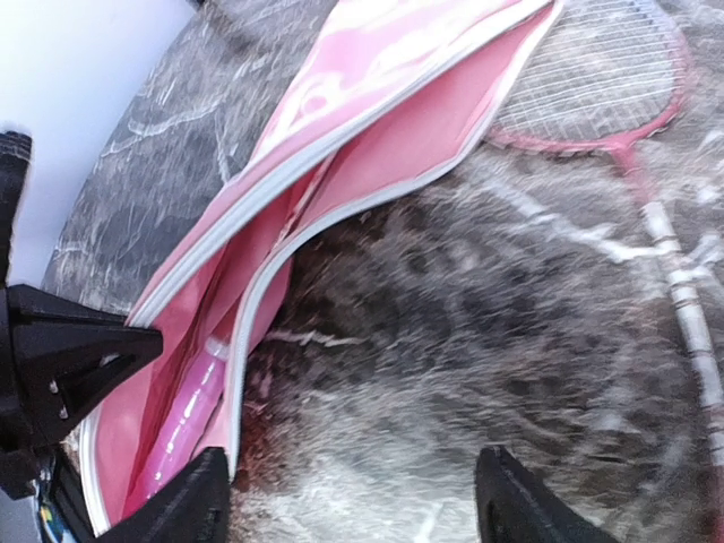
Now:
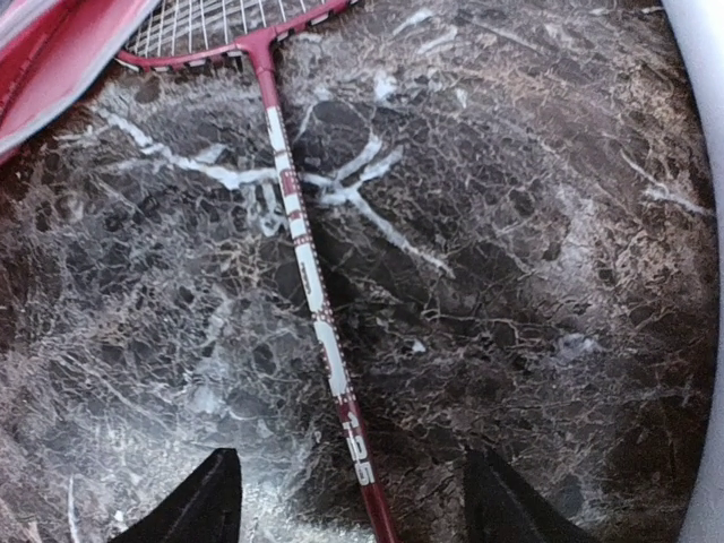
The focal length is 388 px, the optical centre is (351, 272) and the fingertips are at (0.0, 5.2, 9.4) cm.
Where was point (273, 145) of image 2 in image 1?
[657, 230]
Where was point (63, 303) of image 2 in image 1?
[458, 342]
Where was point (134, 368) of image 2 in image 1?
[544, 398]
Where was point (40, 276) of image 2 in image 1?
[418, 316]
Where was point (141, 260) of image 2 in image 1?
[551, 310]
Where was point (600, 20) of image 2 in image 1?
out of view
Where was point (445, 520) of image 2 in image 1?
out of view
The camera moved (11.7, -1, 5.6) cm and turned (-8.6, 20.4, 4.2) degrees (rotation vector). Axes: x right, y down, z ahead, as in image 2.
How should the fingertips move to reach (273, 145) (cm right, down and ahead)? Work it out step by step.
In image 1: (657, 230)
Lens distortion: too large to triangulate
Depth by eye ~ 13.5 cm
Right of the camera ~ -2.9 cm
Down from the camera ~ -4.6 cm
Offset = (right, down, depth) - fingertips = (-2.9, -4.6, 13.5) - (0.0, 5.2, 9.4) = (-2.9, -9.8, 4.1) cm
Would closing now pinch that exact spot? no
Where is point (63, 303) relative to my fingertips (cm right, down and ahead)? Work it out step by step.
In image 1: (458, 342)
Lens distortion: too large to triangulate
Depth by eye ~ 14.4 cm
Right of the camera ~ -13.2 cm
Down from the camera ~ 1.4 cm
Offset = (right, down, depth) - fingertips = (-13.2, 1.4, 14.4) - (0.0, 5.2, 9.4) = (-13.2, -3.8, 5.0) cm
Would closing now pinch that exact spot? no
